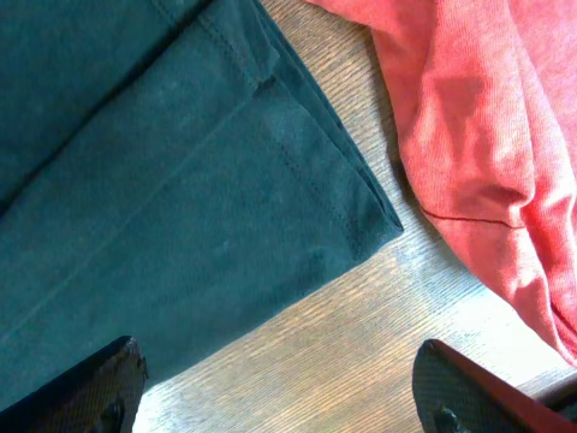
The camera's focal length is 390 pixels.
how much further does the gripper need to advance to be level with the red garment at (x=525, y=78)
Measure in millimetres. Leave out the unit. 81
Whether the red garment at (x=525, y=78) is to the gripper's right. yep
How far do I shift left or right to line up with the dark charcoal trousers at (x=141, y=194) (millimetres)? 72 to the left
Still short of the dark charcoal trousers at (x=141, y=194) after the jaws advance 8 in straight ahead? nope
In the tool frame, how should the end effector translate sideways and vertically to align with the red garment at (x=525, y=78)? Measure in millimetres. 92 to the right, then 58 up
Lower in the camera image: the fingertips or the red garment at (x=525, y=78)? the fingertips
